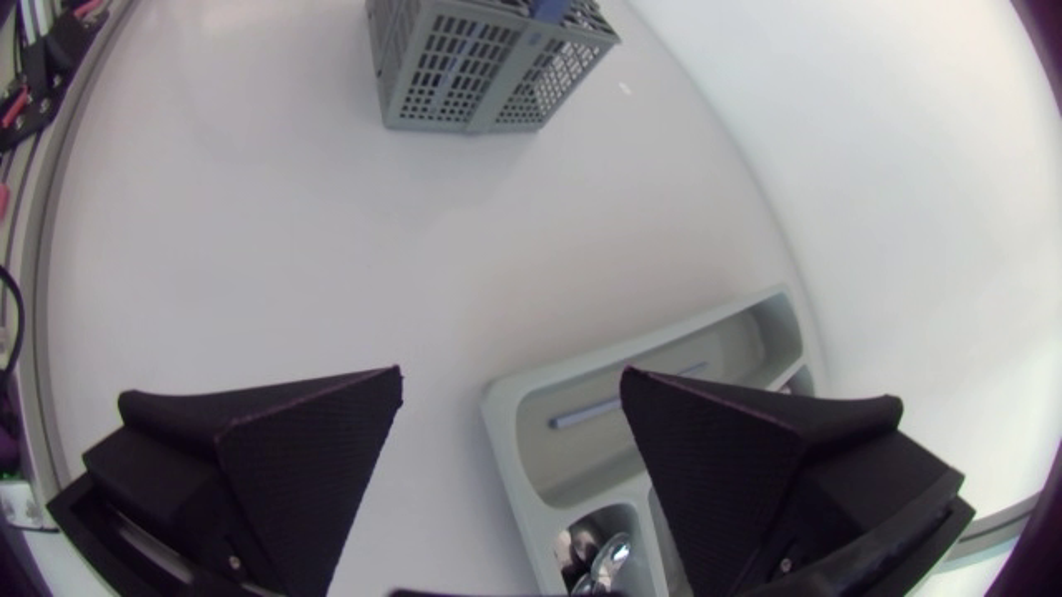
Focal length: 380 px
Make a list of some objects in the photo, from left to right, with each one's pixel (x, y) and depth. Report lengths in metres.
1. gray plastic basket: [442, 65], 0.206 m
2. gray cutlery tray: [560, 436], 0.227 m
3. metal spoon: [609, 559], 0.184 m

